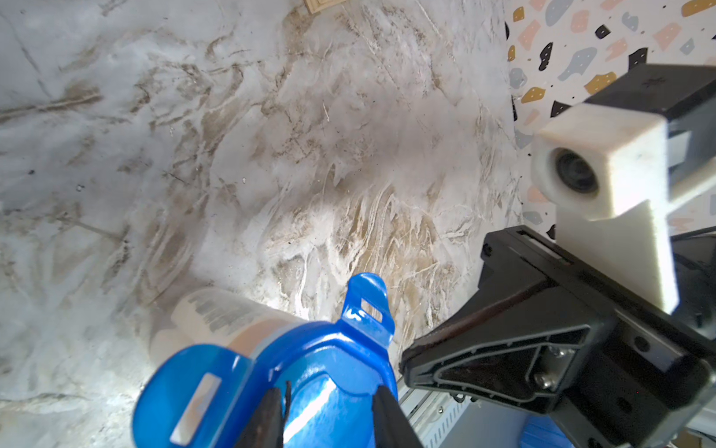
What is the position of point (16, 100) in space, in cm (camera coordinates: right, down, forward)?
(-18.3, -6.2, 14.3)

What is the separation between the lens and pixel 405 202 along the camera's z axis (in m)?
0.39

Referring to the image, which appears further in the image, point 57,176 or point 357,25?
point 357,25

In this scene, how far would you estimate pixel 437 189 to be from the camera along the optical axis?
0.44 meters

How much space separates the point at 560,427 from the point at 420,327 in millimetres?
251

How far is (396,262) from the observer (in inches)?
14.64

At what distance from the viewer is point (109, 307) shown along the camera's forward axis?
0.17 meters

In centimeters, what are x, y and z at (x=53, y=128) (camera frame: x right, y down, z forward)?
(-17.3, -5.1, 15.4)

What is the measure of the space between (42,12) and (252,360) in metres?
0.22

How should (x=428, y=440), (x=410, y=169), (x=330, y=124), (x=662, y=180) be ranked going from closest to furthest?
(x=662, y=180) → (x=330, y=124) → (x=410, y=169) → (x=428, y=440)

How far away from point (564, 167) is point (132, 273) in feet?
0.78

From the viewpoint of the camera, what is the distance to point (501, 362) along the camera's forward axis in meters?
0.16

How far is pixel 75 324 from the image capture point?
15.8cm

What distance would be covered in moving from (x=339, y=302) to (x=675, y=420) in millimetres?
230

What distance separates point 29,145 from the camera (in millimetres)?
146

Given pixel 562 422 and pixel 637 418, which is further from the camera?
pixel 562 422

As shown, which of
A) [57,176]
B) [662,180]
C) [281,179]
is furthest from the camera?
[281,179]

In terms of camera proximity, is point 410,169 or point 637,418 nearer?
point 637,418

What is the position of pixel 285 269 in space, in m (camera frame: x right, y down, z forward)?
(-0.066, 0.039, 0.259)

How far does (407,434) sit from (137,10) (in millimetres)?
261

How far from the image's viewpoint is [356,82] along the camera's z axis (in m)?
0.32

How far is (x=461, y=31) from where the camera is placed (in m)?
0.48

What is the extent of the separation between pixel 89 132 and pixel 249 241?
12.0 cm
